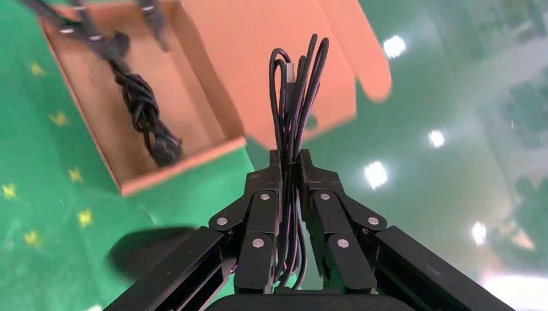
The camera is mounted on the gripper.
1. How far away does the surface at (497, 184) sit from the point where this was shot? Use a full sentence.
The surface at (497, 184) lies at roughly 112.8 cm from the camera.
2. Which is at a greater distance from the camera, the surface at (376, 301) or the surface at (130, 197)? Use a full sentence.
Of the surface at (376, 301) and the surface at (130, 197), the one farther from the camera is the surface at (130, 197).
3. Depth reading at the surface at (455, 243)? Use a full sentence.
The depth of the surface at (455, 243) is 88.2 cm.
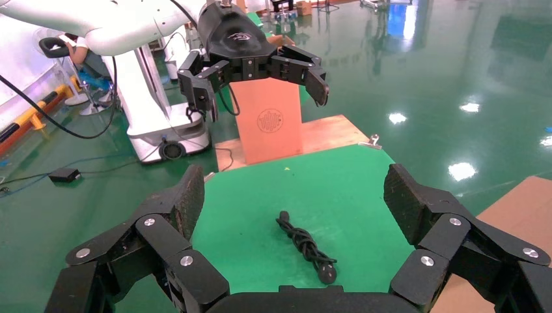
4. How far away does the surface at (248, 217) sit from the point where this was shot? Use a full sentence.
The surface at (248, 217) lies at roughly 58.8 cm from the camera.
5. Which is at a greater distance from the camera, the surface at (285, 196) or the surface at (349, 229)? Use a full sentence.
Of the surface at (285, 196) and the surface at (349, 229), the one farther from the camera is the surface at (285, 196).
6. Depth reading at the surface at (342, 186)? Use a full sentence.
The depth of the surface at (342, 186) is 64.3 cm.
